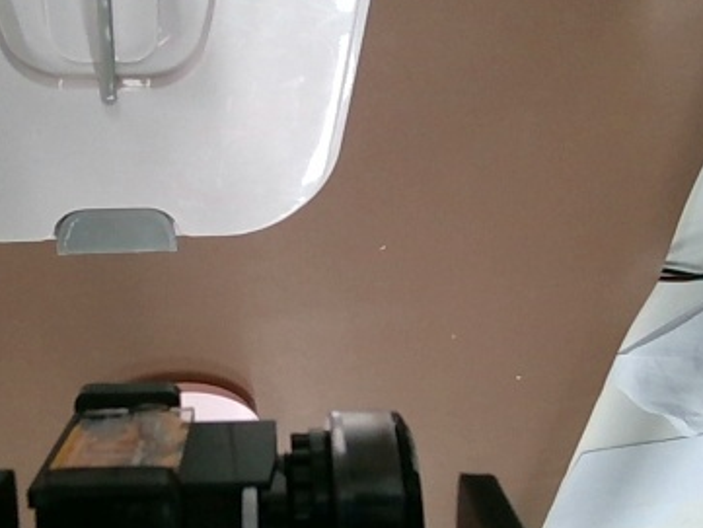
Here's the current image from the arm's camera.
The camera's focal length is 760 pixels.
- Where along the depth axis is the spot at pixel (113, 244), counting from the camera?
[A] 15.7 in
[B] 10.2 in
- A
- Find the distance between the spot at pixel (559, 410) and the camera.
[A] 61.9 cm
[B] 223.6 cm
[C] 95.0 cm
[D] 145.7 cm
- C
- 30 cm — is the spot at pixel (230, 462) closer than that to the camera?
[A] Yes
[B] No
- A
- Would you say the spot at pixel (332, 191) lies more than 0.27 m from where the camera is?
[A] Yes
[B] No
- A
